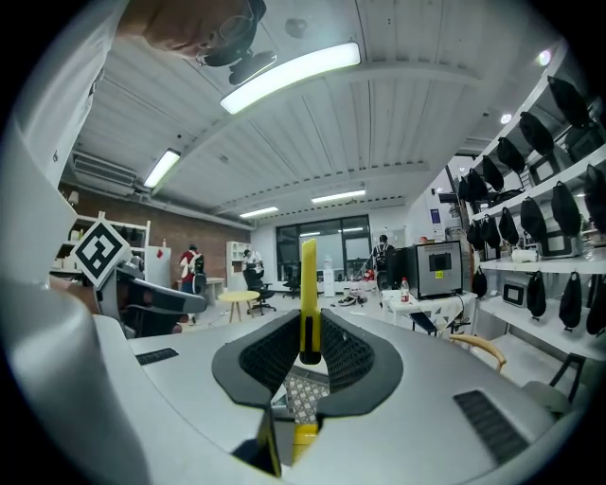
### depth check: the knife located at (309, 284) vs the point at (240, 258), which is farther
The point at (240, 258).

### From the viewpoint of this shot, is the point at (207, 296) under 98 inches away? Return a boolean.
False

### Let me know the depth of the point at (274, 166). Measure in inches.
95.1 inches.

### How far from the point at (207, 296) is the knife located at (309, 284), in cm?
457.2 centimeters.

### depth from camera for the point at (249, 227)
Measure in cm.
505.6 centimeters.

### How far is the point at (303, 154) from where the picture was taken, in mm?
2175 millimeters.

